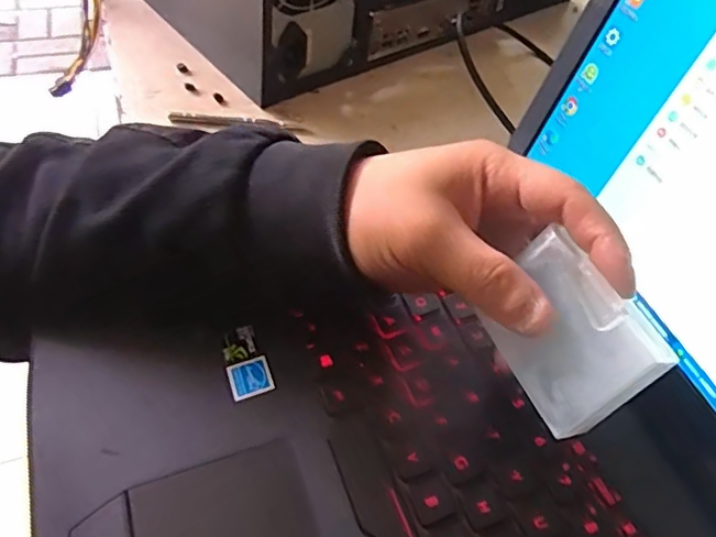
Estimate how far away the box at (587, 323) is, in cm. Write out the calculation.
Endpoints: (519, 254), (628, 400)
Real span ≈ 7.1 cm
Span in the image = √((628 − 519)² + (400 − 254)²) = 182 px
Focal length ≈ 620 px
Depth = focal length × real span / span in the image = 620 × 7.1 / 182 = 24.2 cm
